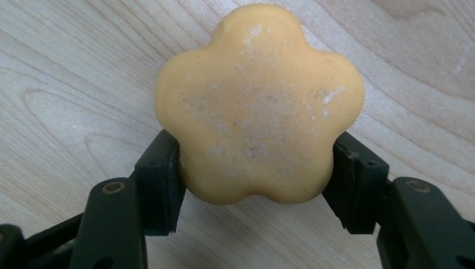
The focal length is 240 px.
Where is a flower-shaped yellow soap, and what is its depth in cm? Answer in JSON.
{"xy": [259, 95], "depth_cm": 6.6}
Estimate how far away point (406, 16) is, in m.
0.093
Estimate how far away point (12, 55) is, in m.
0.095
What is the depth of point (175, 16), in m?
0.092
